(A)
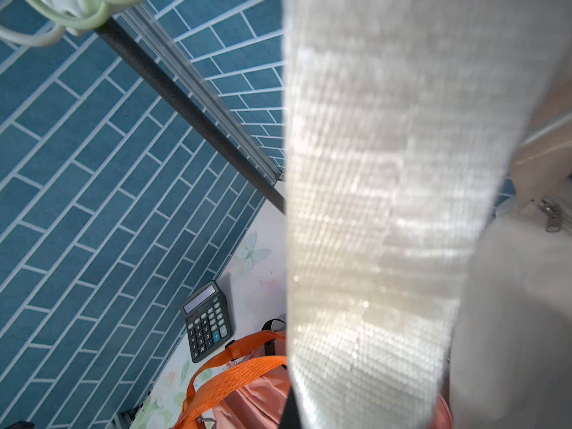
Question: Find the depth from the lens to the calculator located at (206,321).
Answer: 59.4 cm

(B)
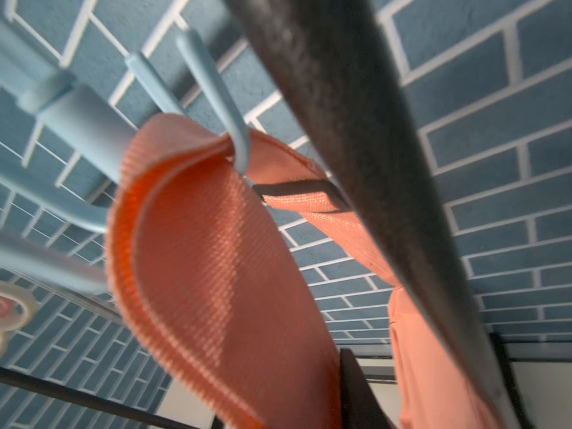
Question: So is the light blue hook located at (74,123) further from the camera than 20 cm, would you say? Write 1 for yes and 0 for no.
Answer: 0

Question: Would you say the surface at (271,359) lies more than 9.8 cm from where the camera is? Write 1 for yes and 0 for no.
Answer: 0

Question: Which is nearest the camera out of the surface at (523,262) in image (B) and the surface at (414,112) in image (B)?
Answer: The surface at (414,112) in image (B)

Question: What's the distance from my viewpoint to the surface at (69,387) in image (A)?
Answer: 55.6 cm

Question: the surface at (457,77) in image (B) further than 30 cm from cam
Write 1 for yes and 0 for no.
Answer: 0

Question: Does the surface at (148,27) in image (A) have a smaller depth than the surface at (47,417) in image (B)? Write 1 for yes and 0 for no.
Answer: 1

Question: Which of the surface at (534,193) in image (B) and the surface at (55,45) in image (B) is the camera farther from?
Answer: The surface at (55,45) in image (B)

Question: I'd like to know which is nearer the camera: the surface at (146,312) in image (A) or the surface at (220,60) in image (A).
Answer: The surface at (220,60) in image (A)

